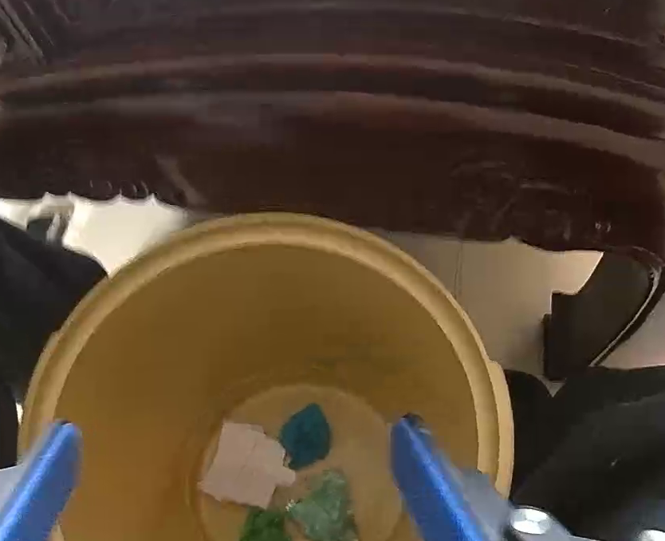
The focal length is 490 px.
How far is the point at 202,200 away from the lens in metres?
0.329

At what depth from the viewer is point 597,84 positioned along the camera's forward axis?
8.31 inches

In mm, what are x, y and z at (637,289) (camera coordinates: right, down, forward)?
(229, 10, 312)

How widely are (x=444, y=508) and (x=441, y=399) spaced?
22.8 centimetres

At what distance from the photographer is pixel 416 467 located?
0.336 ft

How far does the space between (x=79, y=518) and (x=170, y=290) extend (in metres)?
0.171

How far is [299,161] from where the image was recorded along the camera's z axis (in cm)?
29.0

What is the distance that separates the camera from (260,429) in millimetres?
491

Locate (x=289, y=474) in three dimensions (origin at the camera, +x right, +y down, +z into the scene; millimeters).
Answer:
(-38, 206, 466)

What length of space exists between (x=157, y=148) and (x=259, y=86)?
9.1 cm

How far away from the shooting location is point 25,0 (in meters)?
0.215

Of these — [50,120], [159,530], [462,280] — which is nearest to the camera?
[50,120]

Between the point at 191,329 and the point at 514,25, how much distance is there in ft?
1.033

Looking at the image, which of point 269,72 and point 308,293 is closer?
point 269,72

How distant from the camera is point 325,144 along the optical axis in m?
0.277

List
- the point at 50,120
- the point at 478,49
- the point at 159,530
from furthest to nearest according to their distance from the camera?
the point at 159,530 → the point at 50,120 → the point at 478,49

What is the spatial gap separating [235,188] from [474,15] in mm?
188

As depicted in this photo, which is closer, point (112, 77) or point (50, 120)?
point (112, 77)

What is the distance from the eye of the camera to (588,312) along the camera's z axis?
0.413 meters

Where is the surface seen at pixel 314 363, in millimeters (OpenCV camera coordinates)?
(-17, 93, 488)

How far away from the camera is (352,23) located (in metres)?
0.219

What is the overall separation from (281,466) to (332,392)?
93 millimetres

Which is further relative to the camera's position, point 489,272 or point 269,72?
point 489,272
